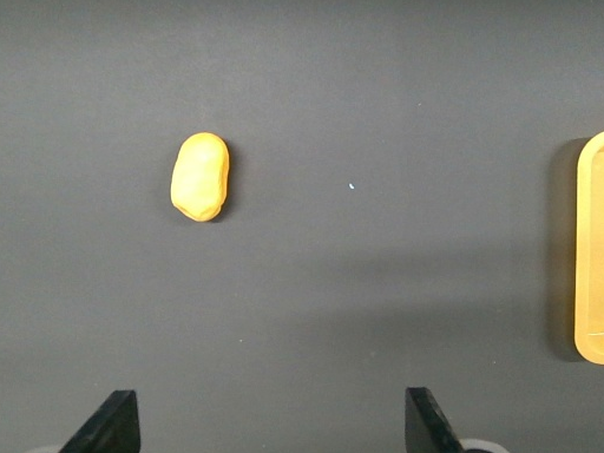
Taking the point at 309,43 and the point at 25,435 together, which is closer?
the point at 309,43

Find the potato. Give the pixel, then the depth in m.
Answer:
[201, 177], 0.471 m

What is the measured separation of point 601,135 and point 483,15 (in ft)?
0.58

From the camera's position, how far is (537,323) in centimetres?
53.7

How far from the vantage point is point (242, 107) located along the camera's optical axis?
507 millimetres

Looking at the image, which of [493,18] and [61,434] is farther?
[61,434]

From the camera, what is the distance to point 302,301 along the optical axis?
540mm

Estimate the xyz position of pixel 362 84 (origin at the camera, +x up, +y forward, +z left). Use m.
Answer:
(0.153, 0.500, -0.066)

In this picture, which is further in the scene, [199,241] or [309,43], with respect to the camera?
[199,241]

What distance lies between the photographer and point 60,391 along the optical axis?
0.56 metres

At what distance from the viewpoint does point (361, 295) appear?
0.54 m

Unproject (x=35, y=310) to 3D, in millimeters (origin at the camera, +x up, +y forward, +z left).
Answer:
(-103, 549, 324)

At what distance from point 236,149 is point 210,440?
1.203 feet

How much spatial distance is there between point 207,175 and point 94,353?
10.84 inches

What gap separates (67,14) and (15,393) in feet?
1.50

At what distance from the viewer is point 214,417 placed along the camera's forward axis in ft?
1.86

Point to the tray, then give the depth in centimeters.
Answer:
[586, 253], 49.5 centimeters

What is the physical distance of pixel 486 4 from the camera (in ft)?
1.59

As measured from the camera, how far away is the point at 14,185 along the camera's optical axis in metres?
0.53
